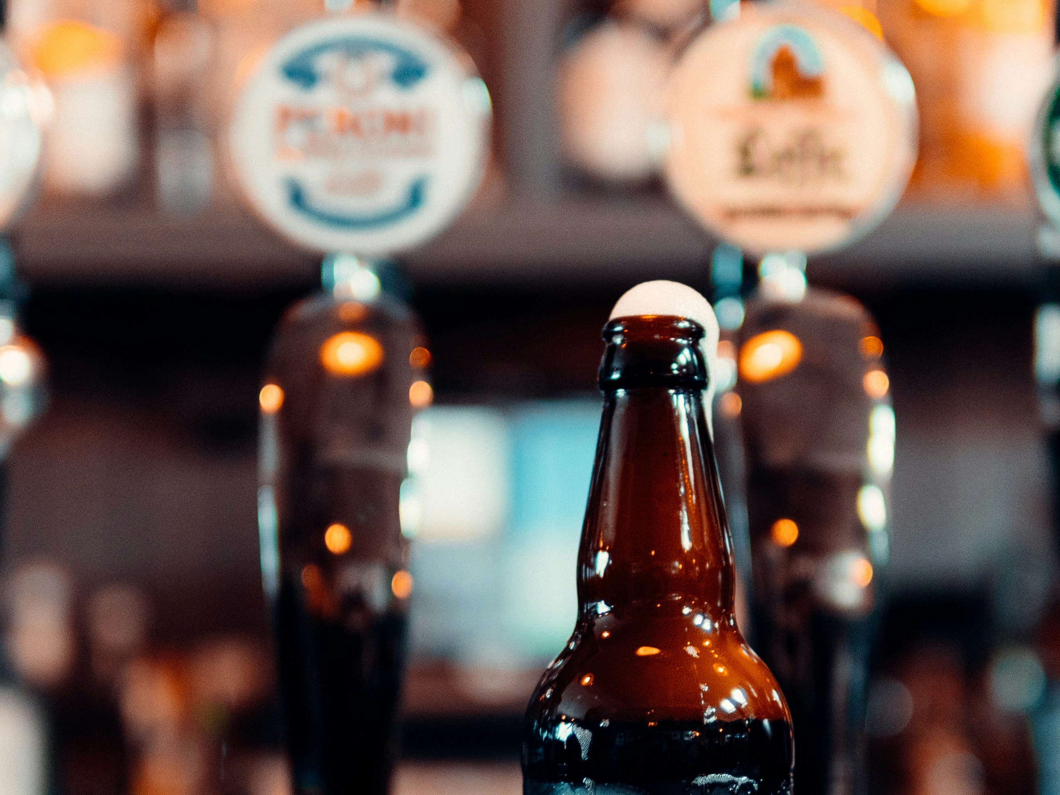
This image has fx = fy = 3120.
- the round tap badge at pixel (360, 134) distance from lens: 95.7 cm
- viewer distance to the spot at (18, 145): 93.5 cm
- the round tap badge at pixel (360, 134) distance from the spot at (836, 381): 16.7 cm
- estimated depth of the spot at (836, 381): 92.2 cm
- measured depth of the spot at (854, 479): 91.8 cm
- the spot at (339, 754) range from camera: 90.4 cm
